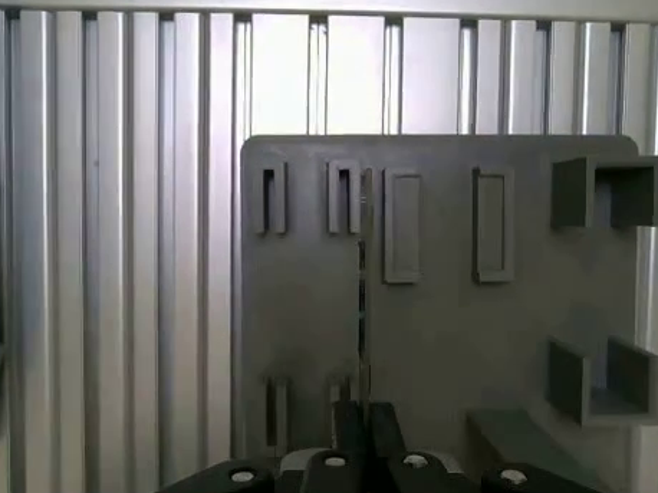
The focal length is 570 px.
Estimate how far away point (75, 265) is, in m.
0.30
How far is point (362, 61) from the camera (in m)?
0.30
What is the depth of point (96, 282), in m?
0.30
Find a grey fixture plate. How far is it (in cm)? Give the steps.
Pixel: (479, 280)
Edges: (243, 304), (632, 314)
Size in the image = √((632 - 243)² + (314 - 304)²) = 389 px
Actual size ≈ 20.6 cm
Distance from the camera = focal length × actual size / size in the image = 570 × 20.6 / 389 = 30.2 cm
